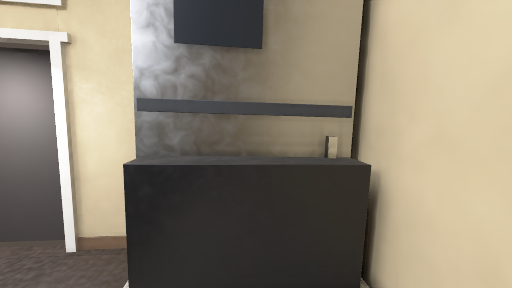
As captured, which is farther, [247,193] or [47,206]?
[47,206]

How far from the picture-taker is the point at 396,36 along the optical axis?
596mm

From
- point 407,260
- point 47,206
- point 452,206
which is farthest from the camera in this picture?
point 47,206

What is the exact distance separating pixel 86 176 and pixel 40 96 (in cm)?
93.0

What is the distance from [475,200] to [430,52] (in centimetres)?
33.4

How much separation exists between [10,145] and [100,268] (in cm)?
156.3

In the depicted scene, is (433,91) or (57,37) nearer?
(433,91)

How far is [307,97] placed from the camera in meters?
0.685

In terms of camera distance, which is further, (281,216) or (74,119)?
(74,119)

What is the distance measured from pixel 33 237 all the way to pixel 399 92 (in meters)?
3.439

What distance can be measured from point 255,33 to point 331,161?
0.445 metres

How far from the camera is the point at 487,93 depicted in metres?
0.381

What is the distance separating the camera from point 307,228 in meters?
0.587

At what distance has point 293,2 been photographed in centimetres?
64.5

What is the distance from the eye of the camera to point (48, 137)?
7.076 feet

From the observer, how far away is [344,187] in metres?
0.585

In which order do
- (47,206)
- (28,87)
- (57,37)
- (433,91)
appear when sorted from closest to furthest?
(433,91) → (57,37) → (28,87) → (47,206)

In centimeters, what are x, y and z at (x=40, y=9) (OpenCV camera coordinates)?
(-190.5, -118.9, 186.3)

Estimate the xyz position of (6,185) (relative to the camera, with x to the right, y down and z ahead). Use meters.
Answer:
(-2.564, 0.426, 2.166)

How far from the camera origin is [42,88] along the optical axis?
209.8 cm

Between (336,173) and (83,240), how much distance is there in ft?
8.695

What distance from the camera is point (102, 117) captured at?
2.025 m

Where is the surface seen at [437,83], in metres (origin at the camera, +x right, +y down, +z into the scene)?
(0.409, -0.136, 0.475)
